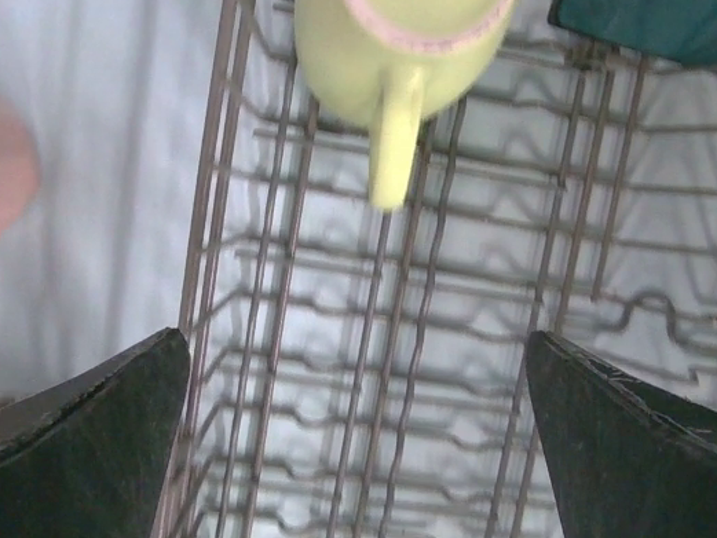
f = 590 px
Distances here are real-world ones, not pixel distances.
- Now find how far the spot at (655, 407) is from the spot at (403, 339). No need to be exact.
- 21 cm
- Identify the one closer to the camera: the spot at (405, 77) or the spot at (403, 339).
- the spot at (405, 77)
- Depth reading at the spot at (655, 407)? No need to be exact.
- 9 cm
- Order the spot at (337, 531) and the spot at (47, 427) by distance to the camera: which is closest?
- the spot at (47, 427)
